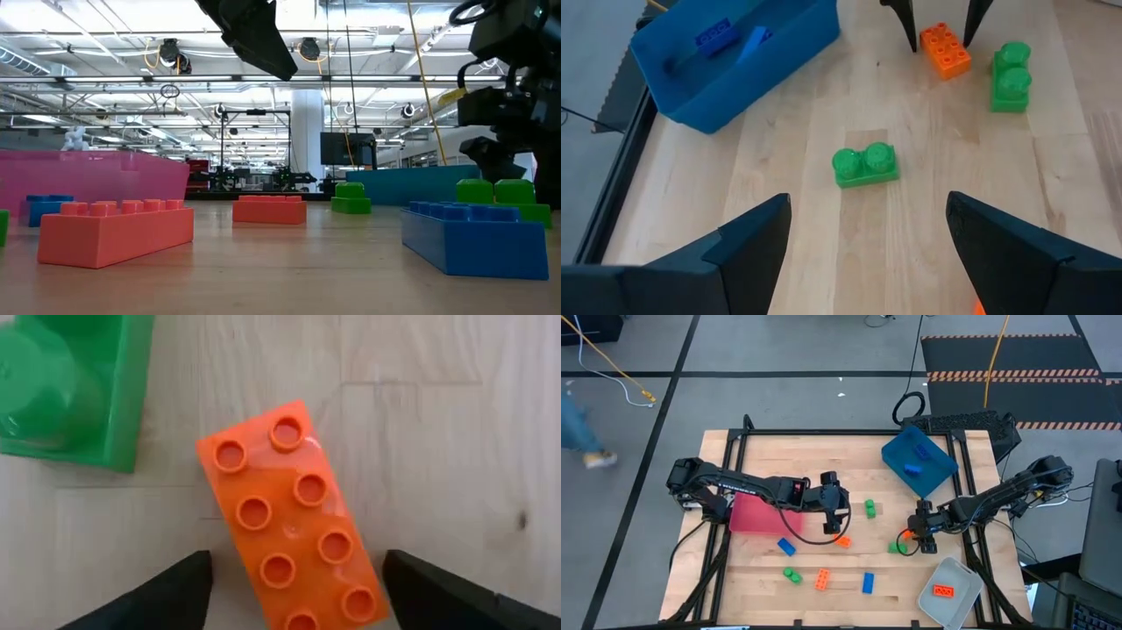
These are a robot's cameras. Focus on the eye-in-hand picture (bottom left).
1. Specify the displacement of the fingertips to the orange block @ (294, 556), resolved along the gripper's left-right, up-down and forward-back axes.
Left by 0.1 in, up by 0.6 in, back by 0.9 in.
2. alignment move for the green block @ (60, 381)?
Left by 2.2 in, up by 2.2 in.
